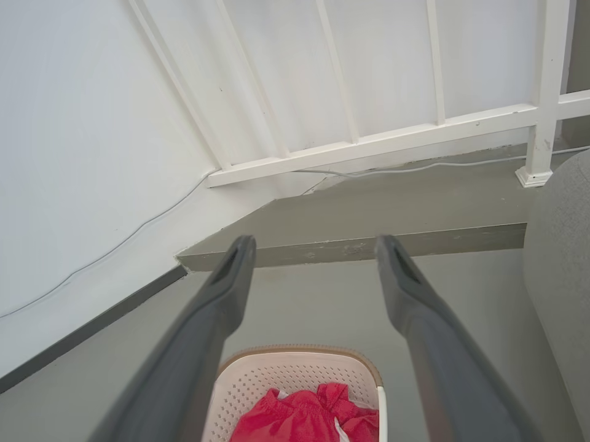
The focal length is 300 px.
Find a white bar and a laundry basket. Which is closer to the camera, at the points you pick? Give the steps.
White bar: at (514, 117), depth ≈ 60.9 cm
Laundry basket: at (292, 369), depth ≈ 49.8 cm
Depths: 49.8 < 60.9
Closer to the camera: laundry basket
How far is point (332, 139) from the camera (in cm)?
97.4
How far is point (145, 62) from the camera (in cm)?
71.4
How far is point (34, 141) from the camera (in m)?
0.659
